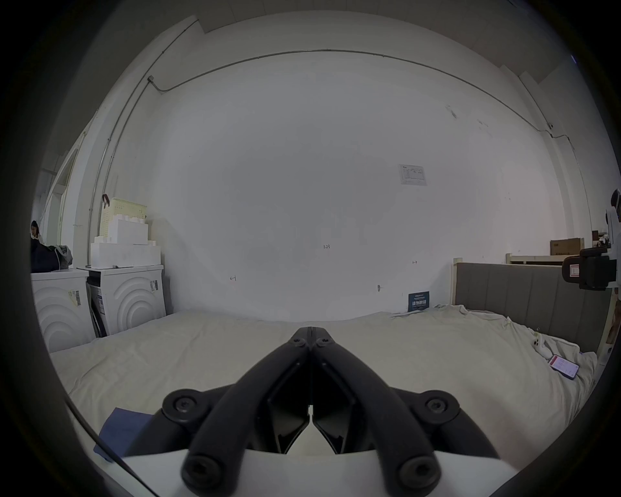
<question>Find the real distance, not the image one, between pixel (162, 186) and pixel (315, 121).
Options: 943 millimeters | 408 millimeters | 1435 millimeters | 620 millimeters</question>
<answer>1435 millimeters</answer>
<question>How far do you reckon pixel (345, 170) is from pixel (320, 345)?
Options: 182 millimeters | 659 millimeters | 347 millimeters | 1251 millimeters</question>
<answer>1251 millimeters</answer>
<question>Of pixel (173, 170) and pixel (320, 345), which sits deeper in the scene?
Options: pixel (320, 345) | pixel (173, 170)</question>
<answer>pixel (173, 170)</answer>
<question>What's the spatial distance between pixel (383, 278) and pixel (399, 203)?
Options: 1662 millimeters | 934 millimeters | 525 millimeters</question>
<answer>525 millimeters</answer>
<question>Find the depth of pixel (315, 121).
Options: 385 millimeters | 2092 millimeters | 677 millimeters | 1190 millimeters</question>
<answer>1190 millimeters</answer>
